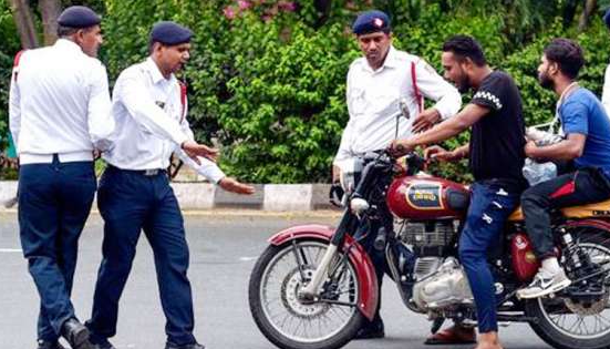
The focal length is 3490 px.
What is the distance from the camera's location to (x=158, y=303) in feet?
71.1

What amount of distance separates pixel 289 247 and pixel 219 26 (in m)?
18.3

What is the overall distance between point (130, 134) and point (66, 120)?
0.36 m

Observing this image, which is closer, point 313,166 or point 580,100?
point 580,100

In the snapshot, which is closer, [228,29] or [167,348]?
[167,348]

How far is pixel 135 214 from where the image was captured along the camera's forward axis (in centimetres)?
1701

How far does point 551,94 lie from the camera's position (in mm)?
34139

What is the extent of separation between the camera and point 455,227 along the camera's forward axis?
1746cm

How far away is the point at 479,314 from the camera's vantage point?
16.9 m

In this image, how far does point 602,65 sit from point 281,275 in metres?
16.9

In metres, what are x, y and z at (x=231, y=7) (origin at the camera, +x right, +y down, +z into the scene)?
(-0.76, -1.74, 36.22)

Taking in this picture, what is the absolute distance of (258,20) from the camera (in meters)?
35.9

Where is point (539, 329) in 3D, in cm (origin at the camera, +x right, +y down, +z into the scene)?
(118, 78, 1746)

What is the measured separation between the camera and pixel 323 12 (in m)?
37.4

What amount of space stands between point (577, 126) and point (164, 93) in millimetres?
2033

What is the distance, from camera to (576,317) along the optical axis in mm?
17993

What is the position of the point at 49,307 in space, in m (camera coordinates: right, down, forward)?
(-1.23, 0.64, 16.76)

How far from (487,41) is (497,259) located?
17584 mm

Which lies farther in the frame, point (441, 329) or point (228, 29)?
point (228, 29)

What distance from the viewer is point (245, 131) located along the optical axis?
112ft

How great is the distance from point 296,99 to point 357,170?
15.6 m
